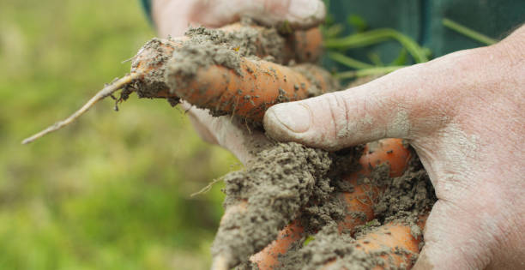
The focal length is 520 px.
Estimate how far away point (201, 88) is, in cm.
19.8
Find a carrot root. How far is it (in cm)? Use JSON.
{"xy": [86, 106], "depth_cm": 21.2}
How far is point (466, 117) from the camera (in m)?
0.21
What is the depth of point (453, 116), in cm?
21.7
